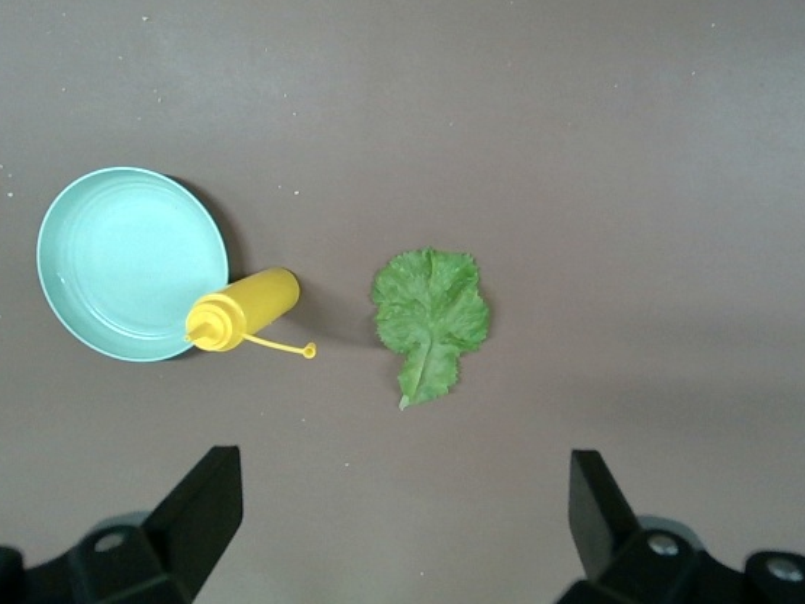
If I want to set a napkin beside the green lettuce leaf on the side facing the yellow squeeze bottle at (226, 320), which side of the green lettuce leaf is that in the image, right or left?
left

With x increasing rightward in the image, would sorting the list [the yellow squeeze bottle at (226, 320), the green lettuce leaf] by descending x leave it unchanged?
no

